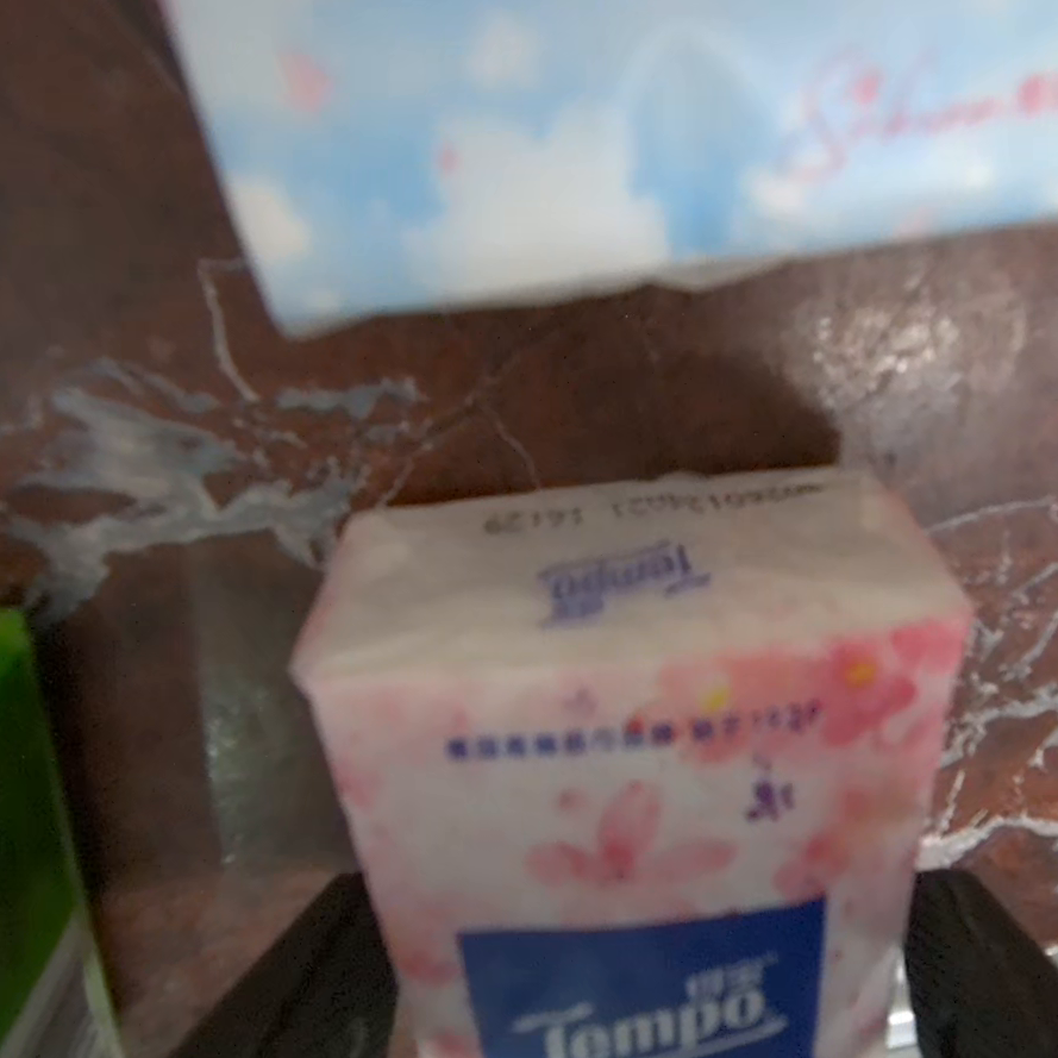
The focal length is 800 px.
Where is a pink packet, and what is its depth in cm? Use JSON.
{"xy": [626, 684], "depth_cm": 6.0}
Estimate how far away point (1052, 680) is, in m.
0.10
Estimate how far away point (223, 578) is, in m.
0.08
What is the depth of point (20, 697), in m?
0.08
